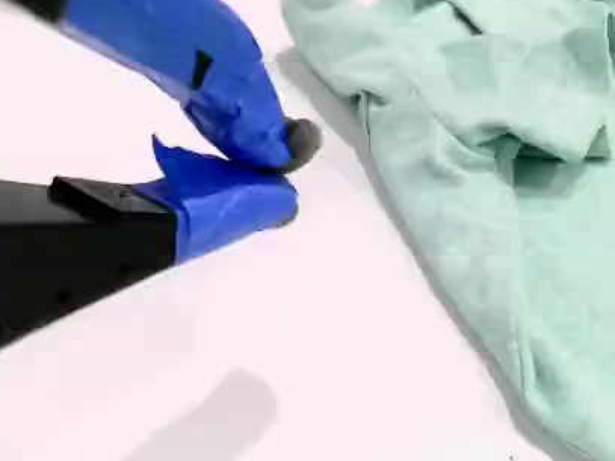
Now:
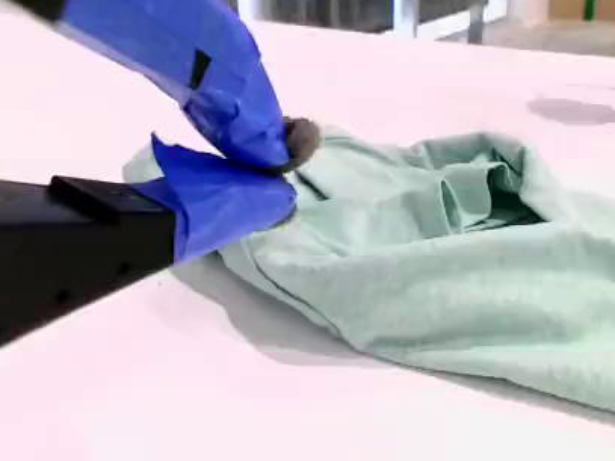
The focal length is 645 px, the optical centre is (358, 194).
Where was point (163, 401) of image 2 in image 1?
[316, 315]
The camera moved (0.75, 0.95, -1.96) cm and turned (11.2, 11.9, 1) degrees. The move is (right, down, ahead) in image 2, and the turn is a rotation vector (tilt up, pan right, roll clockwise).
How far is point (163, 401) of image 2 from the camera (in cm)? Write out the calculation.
Same point in image 1: (316, 315)
Lens distortion: too large to triangulate
Depth: about 20.0 cm
